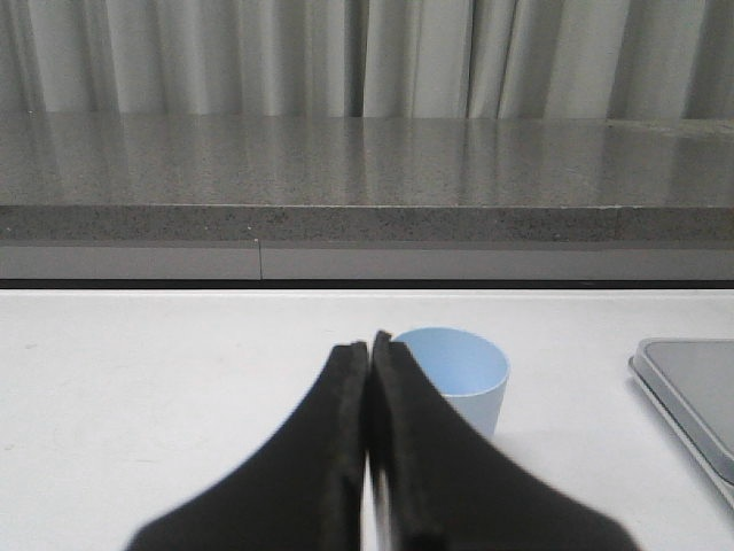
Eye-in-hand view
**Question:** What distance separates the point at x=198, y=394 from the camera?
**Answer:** About 444 mm.

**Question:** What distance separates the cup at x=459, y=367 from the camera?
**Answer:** About 382 mm.

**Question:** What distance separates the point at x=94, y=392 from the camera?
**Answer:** About 445 mm.

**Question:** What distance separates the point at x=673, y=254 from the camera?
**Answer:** About 619 mm.

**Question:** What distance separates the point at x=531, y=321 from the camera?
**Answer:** About 554 mm.

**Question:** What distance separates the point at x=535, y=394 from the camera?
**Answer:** About 446 mm.

